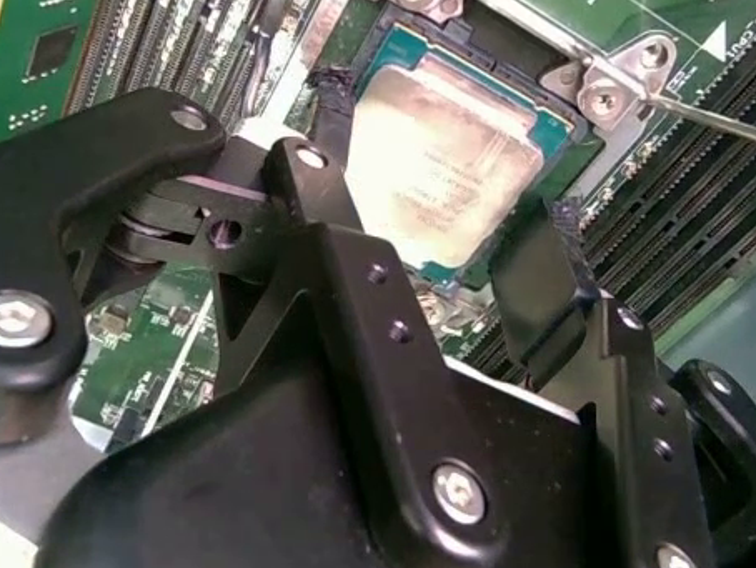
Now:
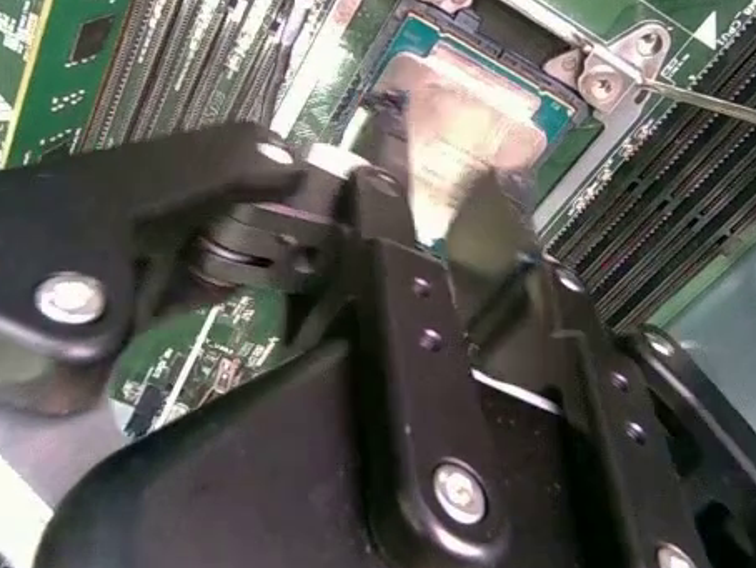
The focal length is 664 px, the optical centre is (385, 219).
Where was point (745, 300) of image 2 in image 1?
[754, 326]
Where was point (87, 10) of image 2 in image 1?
[44, 21]
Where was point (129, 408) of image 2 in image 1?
[107, 432]
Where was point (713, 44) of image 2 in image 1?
[723, 56]
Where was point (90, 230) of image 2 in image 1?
moved
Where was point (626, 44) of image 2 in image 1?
[629, 55]
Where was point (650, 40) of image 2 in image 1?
[654, 52]
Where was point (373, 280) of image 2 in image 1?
moved
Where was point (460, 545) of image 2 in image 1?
on the gripper
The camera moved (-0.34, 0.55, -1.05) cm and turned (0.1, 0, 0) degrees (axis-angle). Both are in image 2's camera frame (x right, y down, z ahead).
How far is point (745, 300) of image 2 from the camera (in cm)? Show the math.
Match in image 1: (754, 326)
Lens distortion: small
Corrected for the turn = (754, 326) rotated by (-0.1, 0, 0) degrees = (754, 327)
Disparity in y = 327 - 300 = 27 px
Pixels from centre = 327 - 219 = 108 px
Depth = (focal length · move down - pixels from centre · move ahead) / disparity = (664 · 0.55 - 108 · (-1.05)) / 27 = (365.2 - (-113.4)) / 27 = 478.6 / 27 = 17.7 cm
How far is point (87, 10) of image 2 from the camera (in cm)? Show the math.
Match in image 1: (44, 21)
Lens distortion: small
Corrected for the turn = (44, 21) rotated by (-0.1, 0, 0) degrees = (44, 22)
Disparity in x = 44 - 87 = -43 px
Pixels from centre = 44 - 385 = -341 px
Depth = (focal length · move right - pixels from centre · move ahead) / disparity = (664 · (-0.34) - (-341) · (-1.05)) / (-43) = (-225.76 - 358.05) / (-43) = -583.81 / (-43) = 13.6 cm
